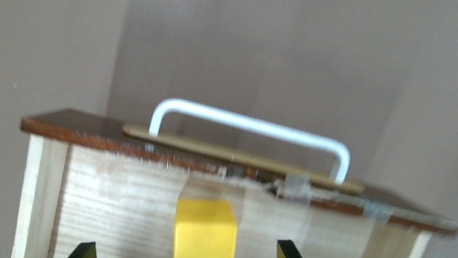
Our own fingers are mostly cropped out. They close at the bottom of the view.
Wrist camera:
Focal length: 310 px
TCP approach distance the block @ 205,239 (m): 0.069
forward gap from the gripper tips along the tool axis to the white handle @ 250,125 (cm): 8.1
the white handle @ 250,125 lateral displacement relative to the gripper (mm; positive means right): +45
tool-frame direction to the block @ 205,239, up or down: down
